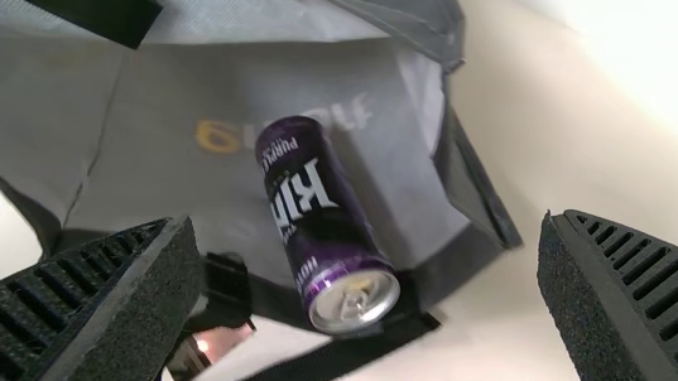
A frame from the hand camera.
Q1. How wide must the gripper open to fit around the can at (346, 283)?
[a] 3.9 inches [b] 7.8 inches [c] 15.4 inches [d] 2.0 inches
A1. d

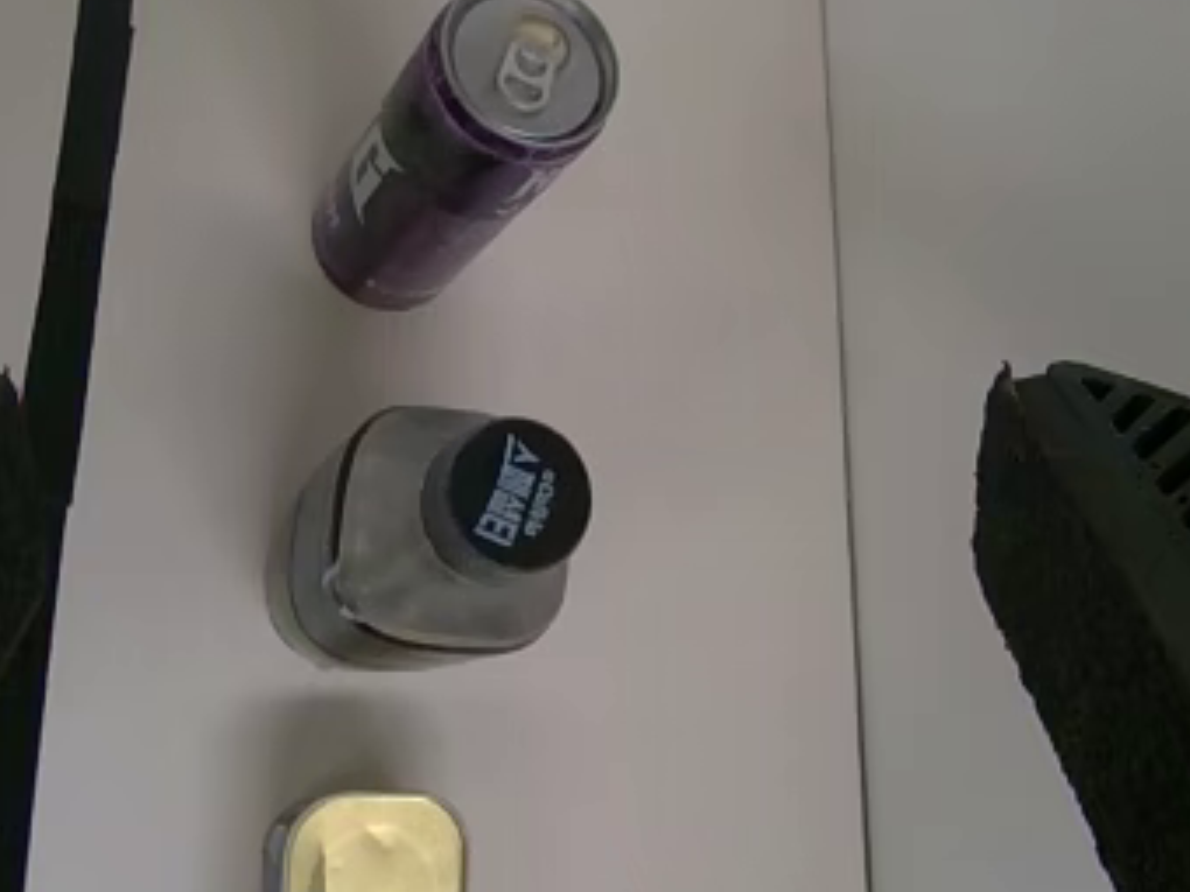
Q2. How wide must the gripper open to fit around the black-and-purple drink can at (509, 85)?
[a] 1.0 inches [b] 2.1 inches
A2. b

